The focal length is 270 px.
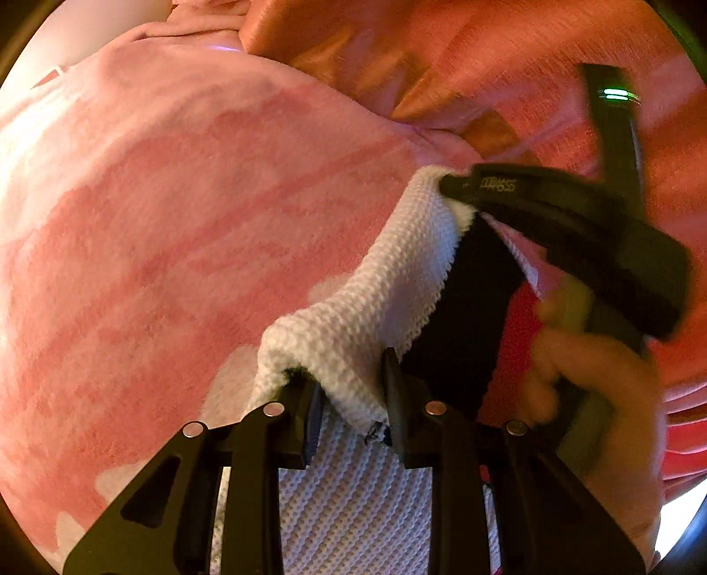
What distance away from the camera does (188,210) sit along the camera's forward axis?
0.117 metres

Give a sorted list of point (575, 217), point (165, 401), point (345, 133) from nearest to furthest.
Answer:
1. point (575, 217)
2. point (165, 401)
3. point (345, 133)

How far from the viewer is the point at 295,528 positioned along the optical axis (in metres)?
0.085

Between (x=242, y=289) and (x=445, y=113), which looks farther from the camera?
(x=445, y=113)

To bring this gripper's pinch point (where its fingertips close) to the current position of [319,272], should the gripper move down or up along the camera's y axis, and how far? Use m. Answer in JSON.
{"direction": "up", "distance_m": 0.048}

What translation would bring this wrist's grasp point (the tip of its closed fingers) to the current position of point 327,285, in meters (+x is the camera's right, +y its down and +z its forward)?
(-0.012, -0.041, 0.006)

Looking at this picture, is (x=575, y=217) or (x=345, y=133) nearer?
(x=575, y=217)

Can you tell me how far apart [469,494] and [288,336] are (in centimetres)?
7.4

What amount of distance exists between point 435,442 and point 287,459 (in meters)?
0.042

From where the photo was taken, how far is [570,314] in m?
0.087

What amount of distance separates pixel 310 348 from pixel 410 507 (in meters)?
0.108

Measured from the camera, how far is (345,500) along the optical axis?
0.330 feet

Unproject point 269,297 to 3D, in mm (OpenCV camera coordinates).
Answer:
(-38, 0, 122)

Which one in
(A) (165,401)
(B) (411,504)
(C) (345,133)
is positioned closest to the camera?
(A) (165,401)

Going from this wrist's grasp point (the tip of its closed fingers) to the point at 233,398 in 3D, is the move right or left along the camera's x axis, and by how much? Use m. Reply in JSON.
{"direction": "left", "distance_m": 0.049}

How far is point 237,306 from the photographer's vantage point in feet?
0.374

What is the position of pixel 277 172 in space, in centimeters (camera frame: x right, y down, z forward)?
(-4.6, -7.6, 14.8)

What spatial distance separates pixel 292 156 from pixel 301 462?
0.167m

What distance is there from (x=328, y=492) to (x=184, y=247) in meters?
0.132

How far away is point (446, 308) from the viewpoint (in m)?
0.150

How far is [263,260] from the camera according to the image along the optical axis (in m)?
0.127

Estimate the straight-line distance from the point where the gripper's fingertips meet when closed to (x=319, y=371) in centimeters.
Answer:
4.1

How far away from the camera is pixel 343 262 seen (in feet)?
0.477

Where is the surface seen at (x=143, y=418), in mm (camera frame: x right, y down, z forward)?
(-85, 49, 78)

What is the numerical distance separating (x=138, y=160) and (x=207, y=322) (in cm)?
11.5

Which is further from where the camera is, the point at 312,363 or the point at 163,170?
the point at 163,170

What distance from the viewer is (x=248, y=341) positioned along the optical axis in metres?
0.111
